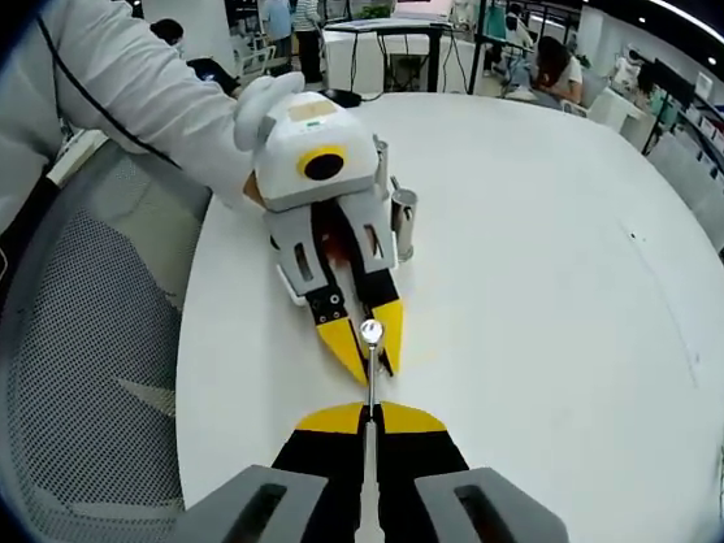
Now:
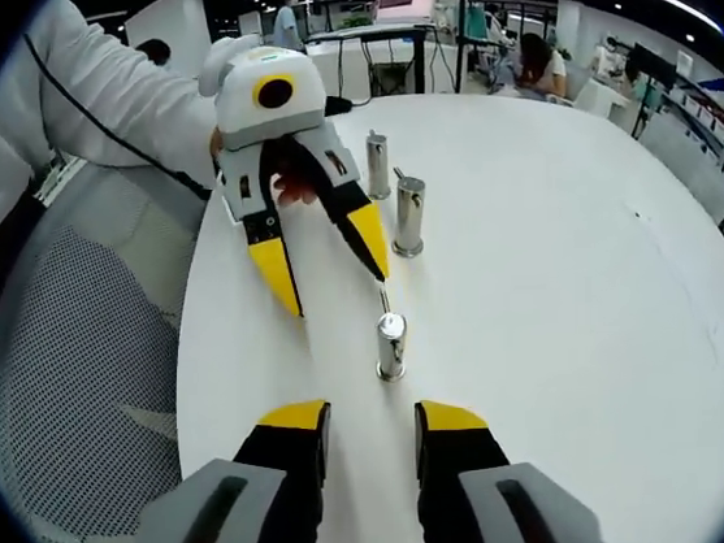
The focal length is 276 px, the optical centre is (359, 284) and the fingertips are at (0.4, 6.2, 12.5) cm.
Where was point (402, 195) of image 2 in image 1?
[395, 207]
